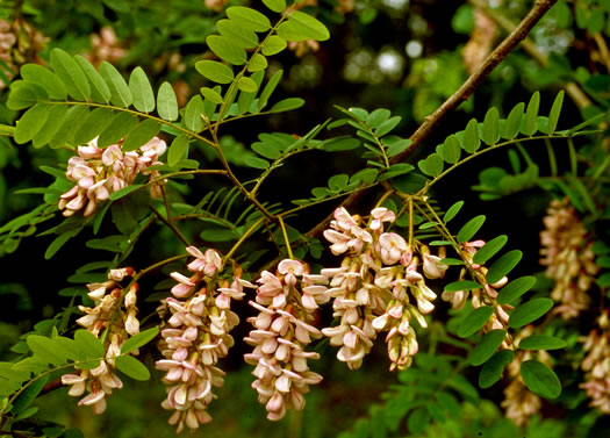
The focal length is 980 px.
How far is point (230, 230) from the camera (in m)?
0.805
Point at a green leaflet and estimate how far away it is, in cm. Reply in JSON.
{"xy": [71, 74], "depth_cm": 63.1}
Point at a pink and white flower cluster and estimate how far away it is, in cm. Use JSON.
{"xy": [198, 337], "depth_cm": 61.7}
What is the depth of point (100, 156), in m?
0.662
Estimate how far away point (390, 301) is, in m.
0.607
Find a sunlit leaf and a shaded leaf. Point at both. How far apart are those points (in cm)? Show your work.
Sunlit leaf: pixel (529, 311), depth ≈ 64.0 cm
Shaded leaf: pixel (302, 28), depth ≈ 64.4 cm
Offset across the image ≈ 23.9 cm
Depth offset = 64.4 - 64.0 = 0.4 cm
Distance = sqrt(offset across the image^2 + depth offset^2) = sqrt(23.9^2 + 0.4^2) = 23.9 cm
